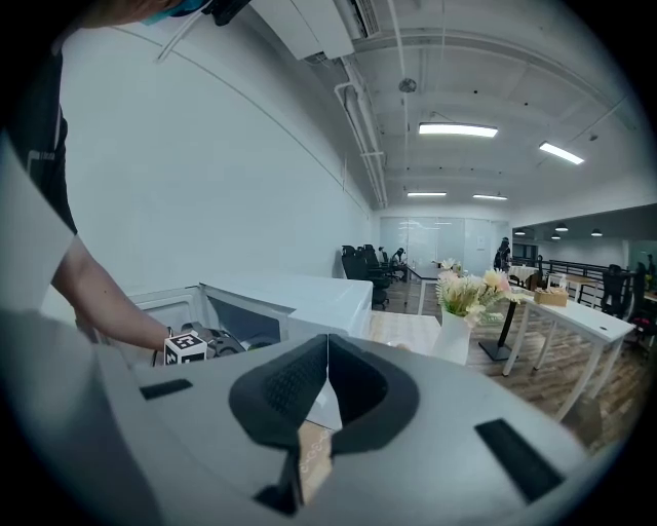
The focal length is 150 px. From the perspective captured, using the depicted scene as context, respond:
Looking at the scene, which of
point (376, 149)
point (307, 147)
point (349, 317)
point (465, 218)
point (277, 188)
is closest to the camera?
point (349, 317)

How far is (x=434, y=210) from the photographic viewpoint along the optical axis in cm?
429.8

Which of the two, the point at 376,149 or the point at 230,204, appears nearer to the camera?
the point at 230,204

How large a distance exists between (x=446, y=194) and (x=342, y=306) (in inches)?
225.59

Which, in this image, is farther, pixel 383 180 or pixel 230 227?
pixel 383 180

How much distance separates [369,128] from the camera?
1.680m

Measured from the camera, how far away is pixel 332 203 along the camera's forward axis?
212.4 centimetres

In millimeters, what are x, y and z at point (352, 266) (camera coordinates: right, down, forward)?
(387, 94, 2409)

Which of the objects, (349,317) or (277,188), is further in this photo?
(277,188)

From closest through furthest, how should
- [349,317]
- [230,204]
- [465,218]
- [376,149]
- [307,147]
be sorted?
1. [349,317]
2. [230,204]
3. [307,147]
4. [376,149]
5. [465,218]

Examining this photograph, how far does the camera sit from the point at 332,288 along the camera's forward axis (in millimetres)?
383

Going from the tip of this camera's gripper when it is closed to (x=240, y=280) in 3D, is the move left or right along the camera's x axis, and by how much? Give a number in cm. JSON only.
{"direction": "left", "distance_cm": 25.1}

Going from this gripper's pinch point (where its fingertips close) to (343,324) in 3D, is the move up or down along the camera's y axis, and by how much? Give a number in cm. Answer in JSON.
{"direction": "down", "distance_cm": 3.3}

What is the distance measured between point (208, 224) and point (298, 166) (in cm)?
102.3

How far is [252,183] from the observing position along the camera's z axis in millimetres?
902

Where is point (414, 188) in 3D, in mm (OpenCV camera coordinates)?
(2860, -2392, 4487)

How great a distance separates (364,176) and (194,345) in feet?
15.579

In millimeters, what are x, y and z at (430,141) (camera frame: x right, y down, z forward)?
(2346, -2729, 2632)

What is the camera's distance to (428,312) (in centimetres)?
247.6

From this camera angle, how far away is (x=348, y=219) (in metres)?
2.851

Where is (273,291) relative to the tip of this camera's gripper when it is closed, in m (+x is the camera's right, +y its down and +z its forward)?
(-0.117, 0.017, 0.233)

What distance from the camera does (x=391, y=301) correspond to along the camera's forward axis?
3.225 metres

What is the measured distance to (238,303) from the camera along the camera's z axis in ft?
1.006

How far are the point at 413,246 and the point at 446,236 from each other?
1104 mm

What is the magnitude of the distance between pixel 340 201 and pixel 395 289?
3.044m

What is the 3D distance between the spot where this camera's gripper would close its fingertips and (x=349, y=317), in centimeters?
12.3

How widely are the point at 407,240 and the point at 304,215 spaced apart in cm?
437.8
